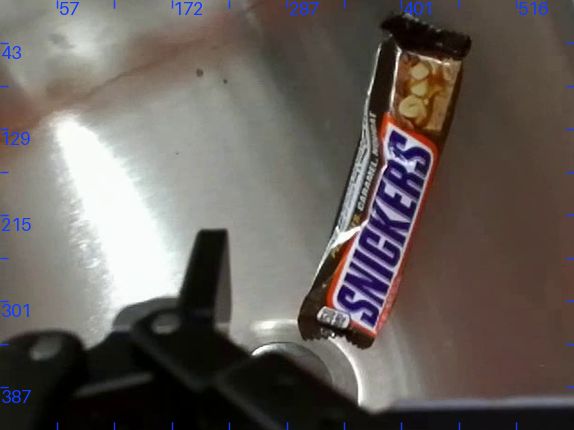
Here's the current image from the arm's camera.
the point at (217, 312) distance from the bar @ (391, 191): 13.7 cm
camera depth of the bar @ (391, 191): 24.6 cm
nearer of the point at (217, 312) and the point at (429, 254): the point at (217, 312)
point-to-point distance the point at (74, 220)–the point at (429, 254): 14.7 cm
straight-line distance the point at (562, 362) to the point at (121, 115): 20.4 cm
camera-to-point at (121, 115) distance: 26.9 cm
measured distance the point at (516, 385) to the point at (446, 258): 6.3 cm
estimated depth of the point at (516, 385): 28.7 cm
